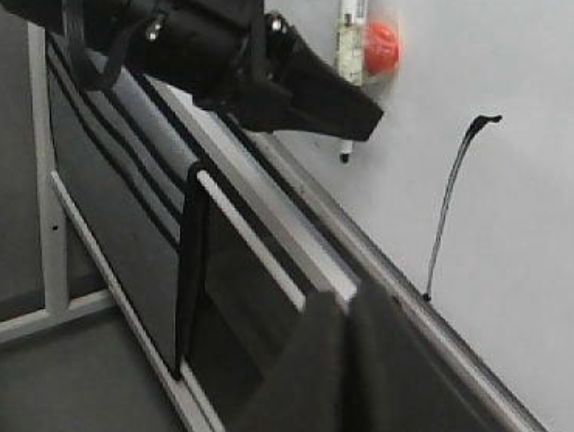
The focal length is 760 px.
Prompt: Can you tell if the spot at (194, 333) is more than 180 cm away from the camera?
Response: no

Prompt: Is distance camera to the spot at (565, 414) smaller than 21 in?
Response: yes

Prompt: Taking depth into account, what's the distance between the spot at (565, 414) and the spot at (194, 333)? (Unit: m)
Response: 0.51 m

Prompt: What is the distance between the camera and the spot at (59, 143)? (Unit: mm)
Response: 1046 mm

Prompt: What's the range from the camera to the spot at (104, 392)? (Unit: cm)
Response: 132 cm

